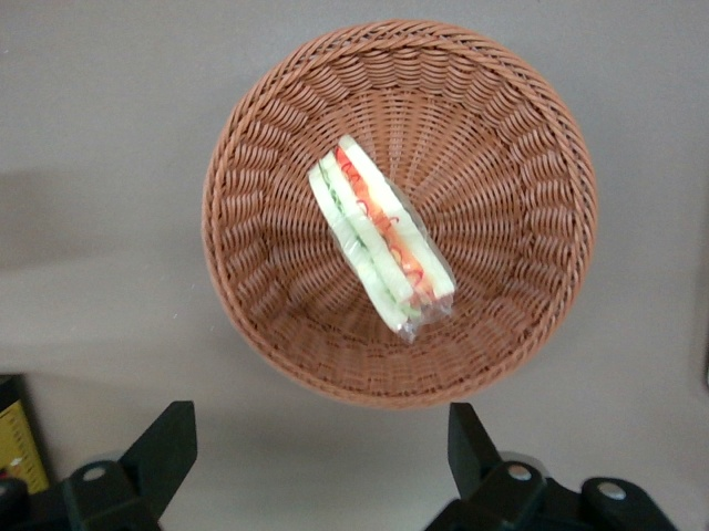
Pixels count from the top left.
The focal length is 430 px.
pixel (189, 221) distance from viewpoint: 0.380 metres.
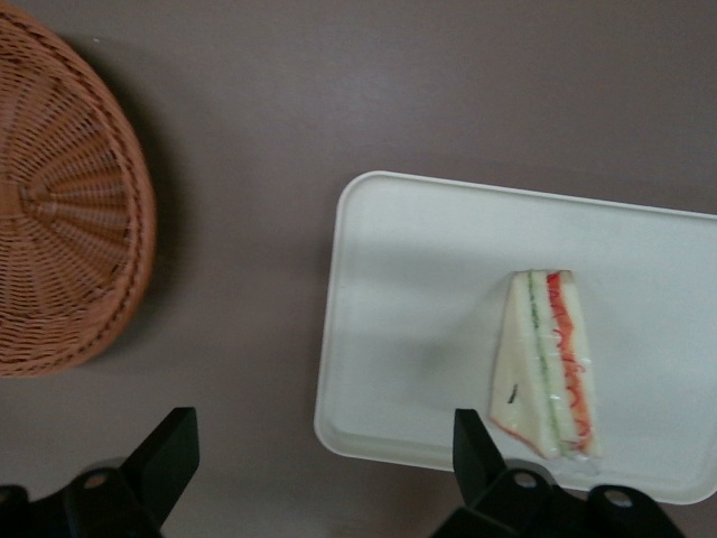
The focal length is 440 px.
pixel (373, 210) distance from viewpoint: 0.365 metres.
